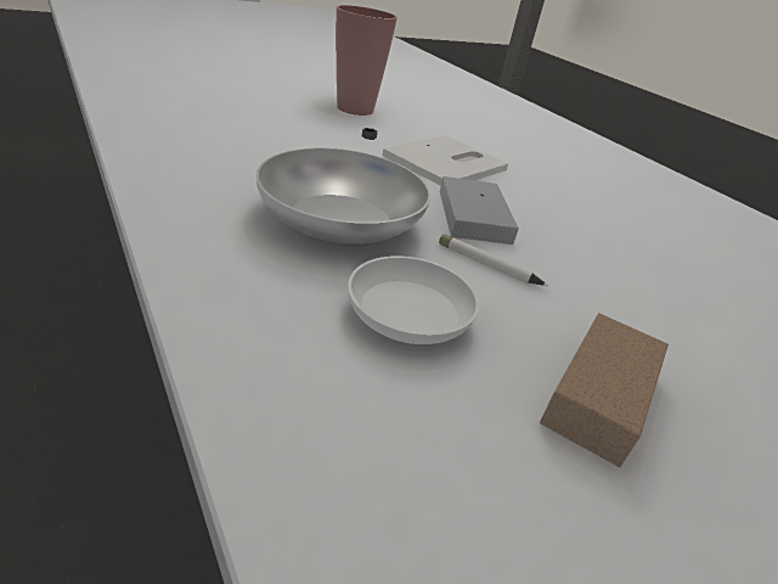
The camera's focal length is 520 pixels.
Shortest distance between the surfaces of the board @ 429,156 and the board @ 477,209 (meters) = 0.009
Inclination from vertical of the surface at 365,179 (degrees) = 44
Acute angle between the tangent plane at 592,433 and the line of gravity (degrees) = 0
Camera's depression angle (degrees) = 35
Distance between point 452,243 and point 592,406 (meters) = 0.193
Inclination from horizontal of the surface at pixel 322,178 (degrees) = 41
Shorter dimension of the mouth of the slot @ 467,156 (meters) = 0.018
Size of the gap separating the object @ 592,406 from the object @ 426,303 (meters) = 0.061
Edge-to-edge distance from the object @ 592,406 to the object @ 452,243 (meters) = 0.058
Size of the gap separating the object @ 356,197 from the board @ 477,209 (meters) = 0.029
